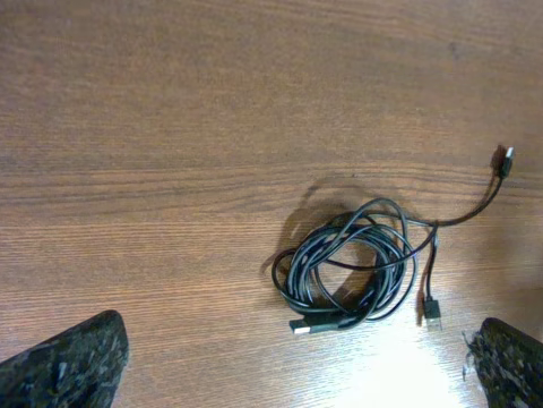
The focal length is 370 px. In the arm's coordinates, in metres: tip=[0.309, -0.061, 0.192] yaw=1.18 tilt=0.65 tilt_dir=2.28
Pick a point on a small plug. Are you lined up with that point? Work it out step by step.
Small plug: at (507, 160)
Spot straight below the gripper: (221, 275)
Gap right in the picture ~ 0.292 m
Gap up in the picture ~ 0.115 m
Picture right, in the arm's axes = (cos(yaw), sin(yaw)) = (cos(1.18), sin(1.18)) = (0.381, 0.925)
Picture up, in the arm's axes = (-sin(yaw), cos(yaw)) = (-0.925, 0.381)
Move = gap right * picture right + gap up * picture up = 0.292 * (0.381, 0.925) + 0.115 * (-0.925, 0.381) = (0.005, 0.314) m
New position = tip + move = (0.309, -0.061) + (0.005, 0.314) = (0.314, 0.253) m
Length of the move = sqrt(0.005**2 + 0.314**2) = 0.314 m
Lined up (within 0.02 m)? 0.314 >= 0.02, so no
